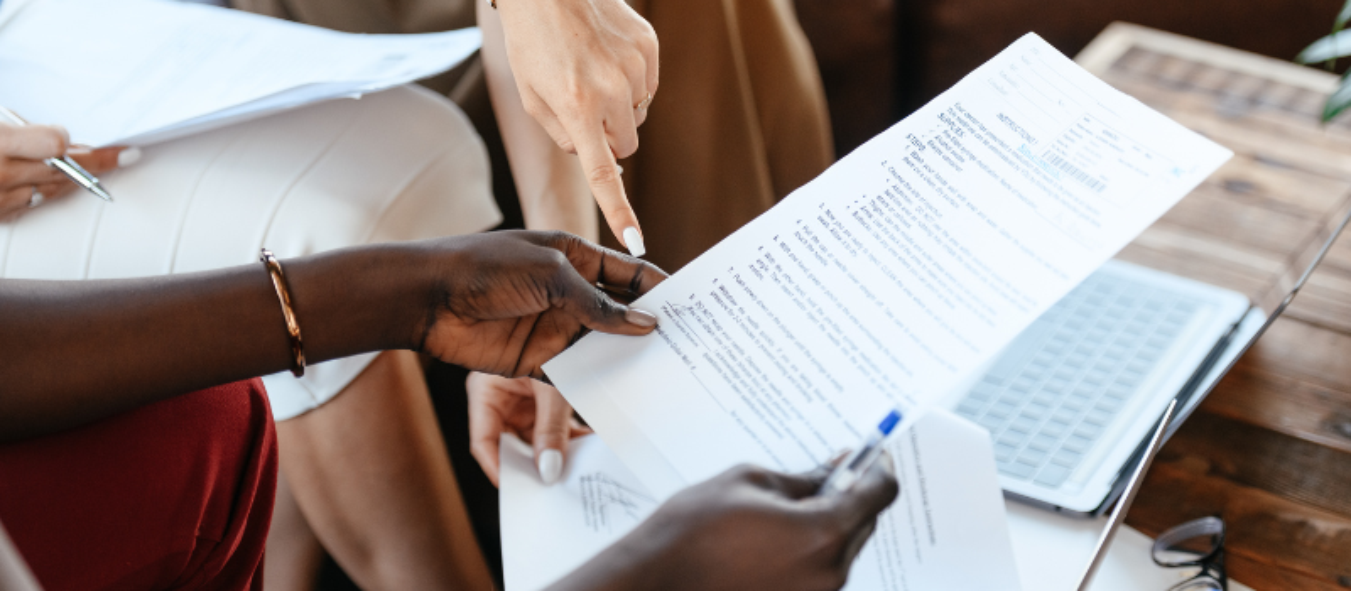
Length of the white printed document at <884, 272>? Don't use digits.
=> twenty-eight centimetres
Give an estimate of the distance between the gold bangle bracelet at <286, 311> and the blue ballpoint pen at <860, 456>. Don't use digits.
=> twenty-nine centimetres
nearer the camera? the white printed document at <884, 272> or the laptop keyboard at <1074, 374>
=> the white printed document
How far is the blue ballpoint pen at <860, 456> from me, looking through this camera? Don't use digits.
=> fifty-one centimetres
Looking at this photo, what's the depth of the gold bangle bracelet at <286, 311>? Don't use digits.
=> sixty-two centimetres
